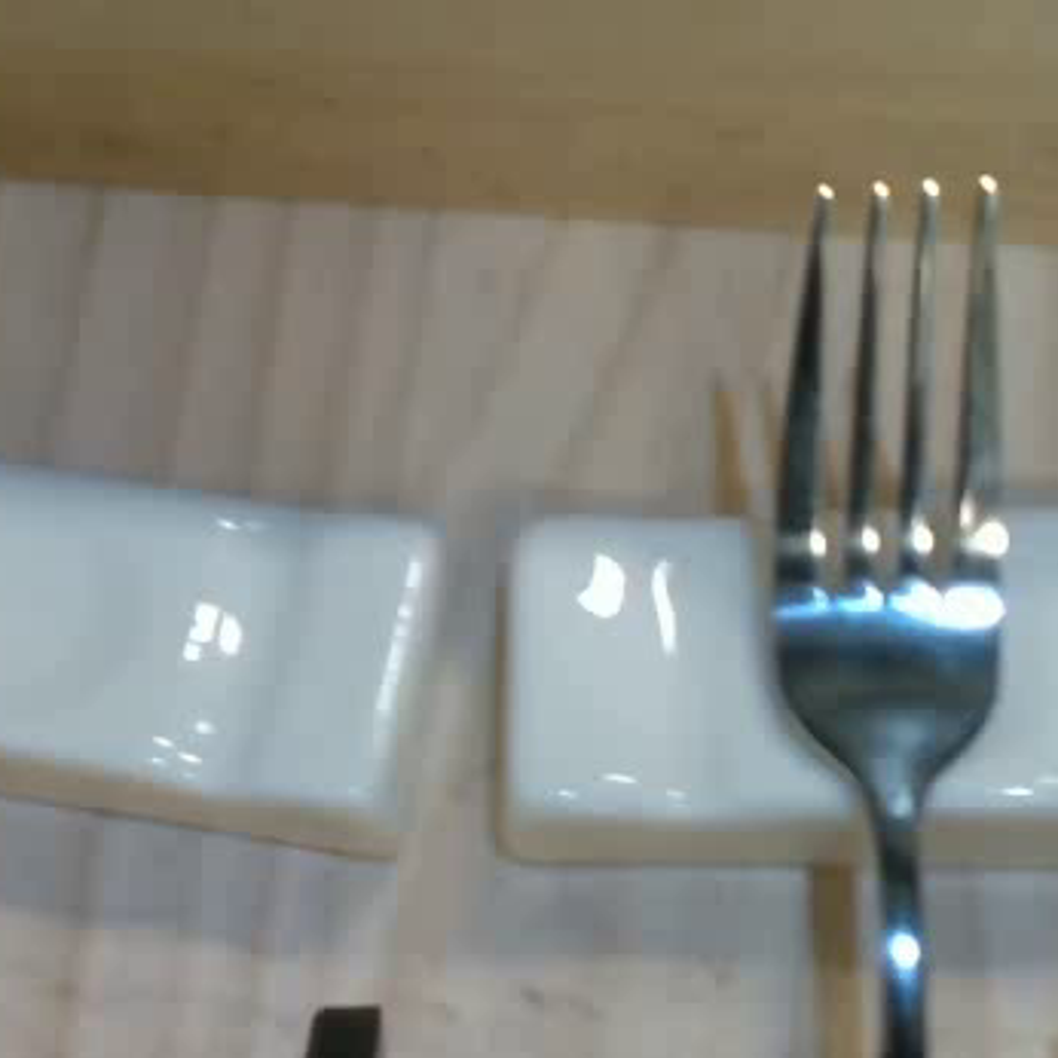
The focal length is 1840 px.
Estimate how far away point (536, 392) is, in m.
0.262
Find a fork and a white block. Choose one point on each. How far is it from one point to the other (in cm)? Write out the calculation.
Fork: at (885, 628), depth ≈ 22.2 cm
White block: at (136, 649), depth ≈ 24.0 cm
Offset across the image ≈ 9.3 cm
Depth offset = 24.0 - 22.2 = 1.8 cm
Straight-line distance = sqrt(offset across the image^2 + depth offset^2) = sqrt(9.3^2 + 1.8^2) = 9.5 cm
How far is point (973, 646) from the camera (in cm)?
22.0
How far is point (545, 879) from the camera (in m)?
0.246
